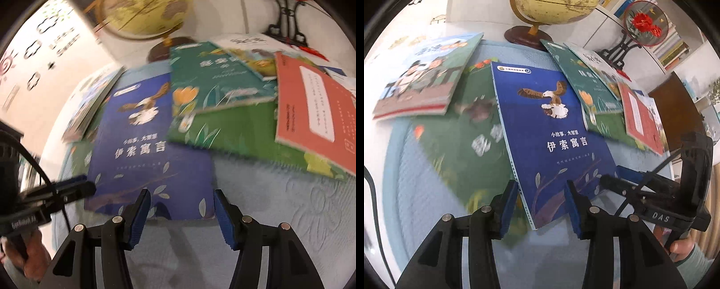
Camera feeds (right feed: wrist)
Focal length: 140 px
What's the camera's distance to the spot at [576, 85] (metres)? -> 0.220m.
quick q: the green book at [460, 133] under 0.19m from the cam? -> Yes.
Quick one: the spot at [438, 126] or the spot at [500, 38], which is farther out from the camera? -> The spot at [500, 38].
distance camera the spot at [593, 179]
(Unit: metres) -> 0.172m.
